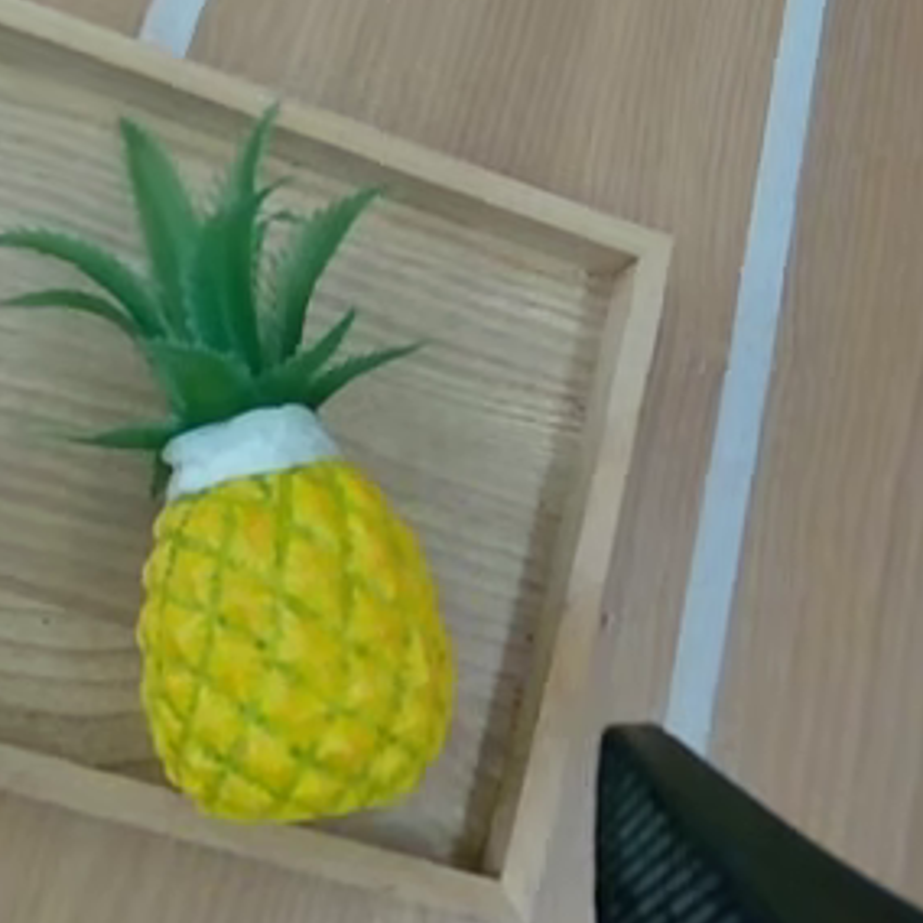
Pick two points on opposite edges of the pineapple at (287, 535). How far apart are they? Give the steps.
Actual size ≈ 12.7 cm
Opposite edges: (146, 130), (381, 802)
Apparent size = √((381 − 146)² + (802 − 130)²) = 712 px
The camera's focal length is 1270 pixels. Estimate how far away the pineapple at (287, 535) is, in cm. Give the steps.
Distance = focal length × actual size / apparent size = 1270 × 12.7 / 712 = 22.7 cm
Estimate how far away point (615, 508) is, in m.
0.276
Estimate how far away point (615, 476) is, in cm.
27.8
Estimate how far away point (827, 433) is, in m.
0.322
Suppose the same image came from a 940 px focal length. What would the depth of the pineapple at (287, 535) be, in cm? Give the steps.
Distance = focal length × actual size / apparent size = 940 × 12.7 / 712 = 16.8 cm
